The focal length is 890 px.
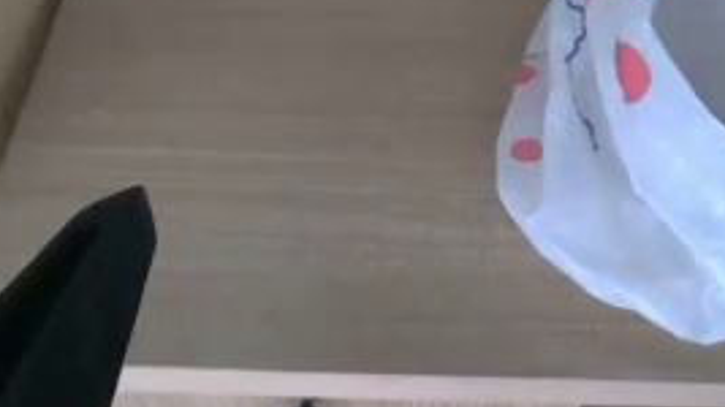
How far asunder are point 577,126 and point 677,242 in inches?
3.00

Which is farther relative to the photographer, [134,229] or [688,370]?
[688,370]

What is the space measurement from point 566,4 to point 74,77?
0.281 meters

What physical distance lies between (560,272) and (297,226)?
5.36 inches

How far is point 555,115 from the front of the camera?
0.439m

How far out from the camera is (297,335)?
0.430 metres

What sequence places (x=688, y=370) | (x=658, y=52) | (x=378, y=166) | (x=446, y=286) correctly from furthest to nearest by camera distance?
(x=378, y=166) → (x=446, y=286) → (x=688, y=370) → (x=658, y=52)

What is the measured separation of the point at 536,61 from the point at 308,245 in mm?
157

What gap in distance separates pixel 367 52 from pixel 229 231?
147 mm

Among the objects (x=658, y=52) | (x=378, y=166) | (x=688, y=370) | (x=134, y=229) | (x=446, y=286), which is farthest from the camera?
(x=378, y=166)

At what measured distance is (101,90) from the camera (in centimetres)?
52.8

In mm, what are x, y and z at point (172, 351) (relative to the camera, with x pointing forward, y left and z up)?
(427, 90, -71)

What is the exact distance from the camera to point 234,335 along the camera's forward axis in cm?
43.1

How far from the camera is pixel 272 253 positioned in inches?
18.07

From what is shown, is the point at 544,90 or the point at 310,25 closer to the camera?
the point at 544,90

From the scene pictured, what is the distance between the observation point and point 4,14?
53.0cm

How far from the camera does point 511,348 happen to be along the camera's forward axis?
0.422 meters

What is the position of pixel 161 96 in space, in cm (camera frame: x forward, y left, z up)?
(52.4, 11.5, 6.0)

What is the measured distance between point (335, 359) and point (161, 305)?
3.56 inches

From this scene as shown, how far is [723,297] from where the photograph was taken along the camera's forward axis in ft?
1.271

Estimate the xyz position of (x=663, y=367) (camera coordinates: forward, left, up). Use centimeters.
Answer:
(41.3, -14.1, -7.8)

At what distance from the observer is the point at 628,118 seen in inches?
15.64

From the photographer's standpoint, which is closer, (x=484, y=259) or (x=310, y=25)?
(x=484, y=259)
